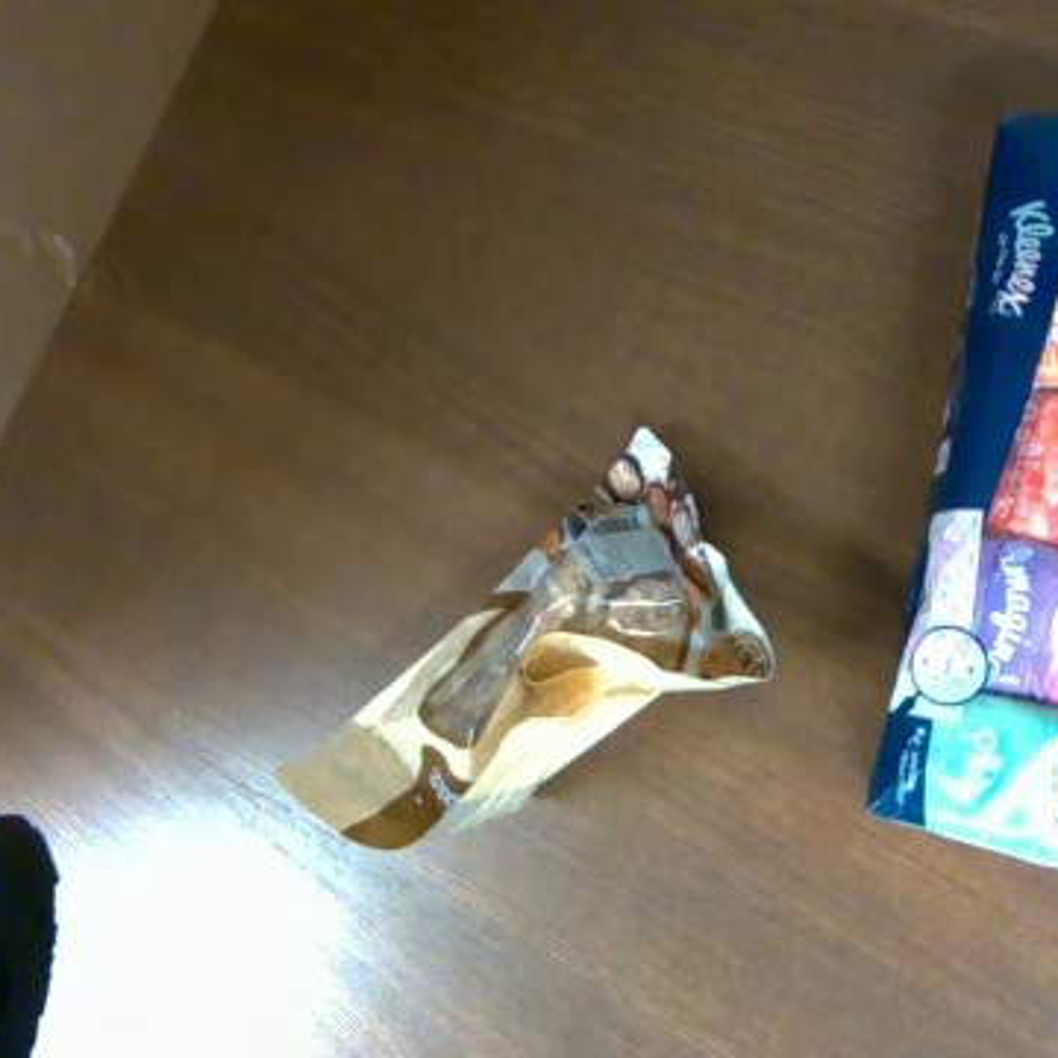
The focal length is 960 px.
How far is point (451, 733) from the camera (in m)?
0.393
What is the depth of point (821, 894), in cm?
38.5
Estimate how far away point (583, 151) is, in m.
0.471
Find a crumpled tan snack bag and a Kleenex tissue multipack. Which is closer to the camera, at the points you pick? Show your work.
Crumpled tan snack bag: pixel (545, 677), depth ≈ 39.6 cm
Kleenex tissue multipack: pixel (1044, 483), depth ≈ 33.0 cm
Comparison: 33.0 < 39.6
Closer: Kleenex tissue multipack
